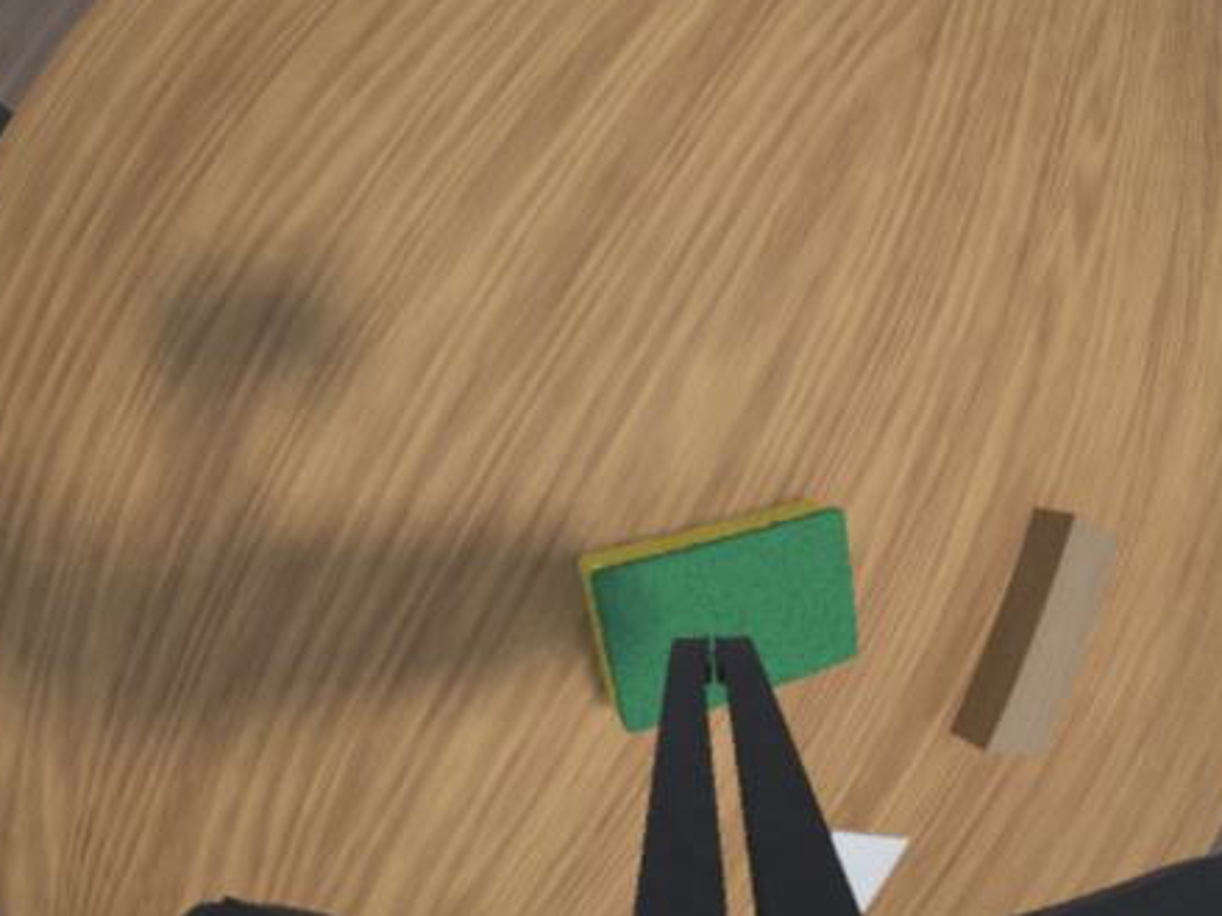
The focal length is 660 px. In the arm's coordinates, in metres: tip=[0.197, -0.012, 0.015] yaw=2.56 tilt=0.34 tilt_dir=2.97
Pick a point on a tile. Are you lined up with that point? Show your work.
Tile: at (867, 858)
Going straight down, the gripper lands at: (635, 574)
Error right in the image ~ 0.129 m
Error up in the image ~ -0.184 m
Image right, in the arm's axes = (cos(yaw), sin(yaw)) = (cos(2.56), sin(2.56)) = (-0.836, 0.549)
Image up, in the arm's axes = (-sin(yaw), cos(yaw)) = (-0.549, -0.836)
Move = error right * image right + error up * image up = 0.129 * (-0.836, 0.549) + (-0.184) * (-0.549, -0.836) = (-0.007, 0.225) m
Target = tip + move = (0.197, -0.012) + (-0.007, 0.225) = (0.190, 0.213) m
Distance to move = sqrt((-0.007)**2 + 0.225**2) = 0.225 m
Lined up (within 0.02 m)? 0.225 >= 0.02, so no
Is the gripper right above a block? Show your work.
Block: at (1036, 636)
Going straight down, the gripper lands at: (635, 574)
Error right in the image ~ 0.203 m
Error up in the image ~ -0.059 m
Image right, in the arm's axes = (cos(yaw), sin(yaw)) = (cos(2.56), sin(2.56)) = (-0.836, 0.549)
Image up, in the arm's axes = (-sin(yaw), cos(yaw)) = (-0.549, -0.836)
Move = error right * image right + error up * image up = 0.203 * (-0.836, 0.549) + (-0.059) * (-0.549, -0.836) = (-0.137, 0.161) m
Target = tip + move = (0.197, -0.012) + (-0.137, 0.161) = (0.060, 0.149) m
Distance to move = sqrt((-0.137)**2 + 0.161**2) = 0.211 m
Lined up (within 0.02 m)? 0.211 >= 0.02, so no
